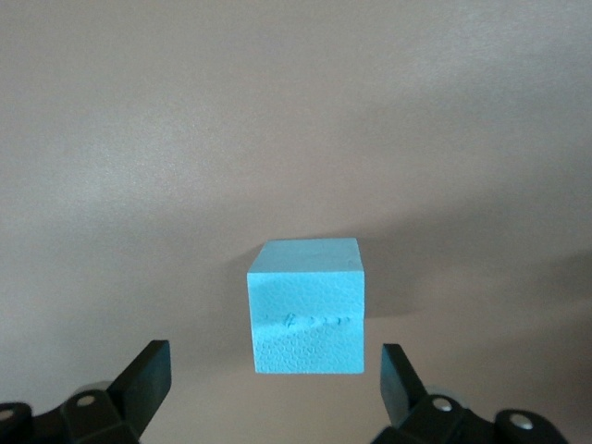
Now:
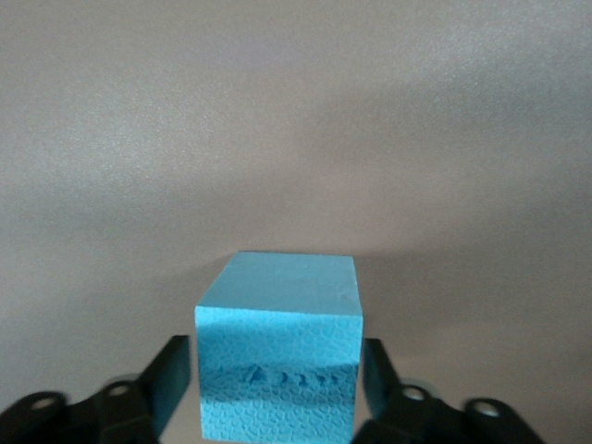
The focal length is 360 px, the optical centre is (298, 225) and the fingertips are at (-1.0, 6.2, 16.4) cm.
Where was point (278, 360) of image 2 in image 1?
[307, 308]
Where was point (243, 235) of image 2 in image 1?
[271, 227]
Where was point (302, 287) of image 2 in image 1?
[320, 258]
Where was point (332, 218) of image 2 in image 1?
[339, 209]
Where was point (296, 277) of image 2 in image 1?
[315, 252]
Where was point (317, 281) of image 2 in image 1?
[331, 254]
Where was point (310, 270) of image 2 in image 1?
[324, 248]
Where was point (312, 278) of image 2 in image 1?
[326, 253]
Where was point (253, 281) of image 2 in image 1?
[284, 257]
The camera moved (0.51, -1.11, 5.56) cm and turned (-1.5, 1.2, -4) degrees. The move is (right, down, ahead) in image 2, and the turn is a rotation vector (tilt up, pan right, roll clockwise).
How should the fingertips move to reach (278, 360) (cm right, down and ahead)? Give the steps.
Same point in image 1: (307, 308)
Lens distortion: small
With the camera's turn undone = (307, 308) rotated by (1.5, -1.2, 4) degrees = (294, 298)
Parallax in y = 298 − 360 = -62 px
Pixels from centre = 298 − 225 = 73 px
Depth = (focal length × move down − pixels from centre × move ahead) / parallax = (360 × (-1.11) − 73 × 5.56) / (-62) = (-399.6 − 405.88) / (-62) = -805.48 / (-62) = 13.0 cm
Right of the camera = (x − centre x) × depth / focal length = (278 − 298) × 13.0 / 360 = -0.7 cm
Down from the camera = (y − centre y) × depth / focal length = (360 − 225) × 13.0 / 360 = 4.9 cm
Offset = (right, down, depth) − fingertips = (-0.7, 4.9, 13.0) − (-1.0, 6.2, 16.4) = (0.3, -1.3, -3.4) cm
Would the fingertips close on that exact spot? maybe
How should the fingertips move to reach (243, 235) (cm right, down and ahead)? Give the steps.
Same point in image 1: (271, 227)
Lens distortion: small
With the camera's turn undone = (271, 227) rotated by (1.5, -1.2, 4) degrees = (264, 215)
Parallax in x = 264 − 243 = 21 px
Pixels from centre = 264 − 298 = -34 px
Depth = (focal length × move right − pixels from centre × move ahead) / parallax = (360 × 0.51 − (-34) × 5.56) / 21 = (183.6 − (-189.04)) / 21 = 372.64 / 21 = 17.7 cm
Right of the camera = (x − centre x) × depth / focal length = (243 − 298) × 17.7 / 360 = -2.7 cm
Down from the camera = (y − centre y) × depth / focal length = (235 − 225) × 17.7 / 360 = 0.5 cm
Offset = (right, down, depth) − fingertips = (-2.7, 0.5, 17.7) − (-1.0, 6.2, 16.4) = (-1.7, -5.7, 1.3) cm
Would the fingertips close on that exact spot? no
